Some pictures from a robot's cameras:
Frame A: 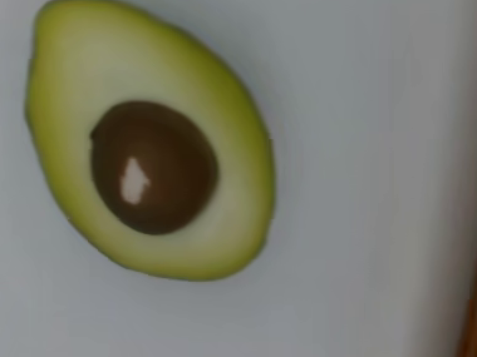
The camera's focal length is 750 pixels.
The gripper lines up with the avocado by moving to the left.
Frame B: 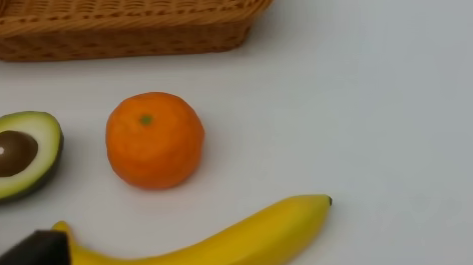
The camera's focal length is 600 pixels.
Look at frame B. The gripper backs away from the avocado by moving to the right.
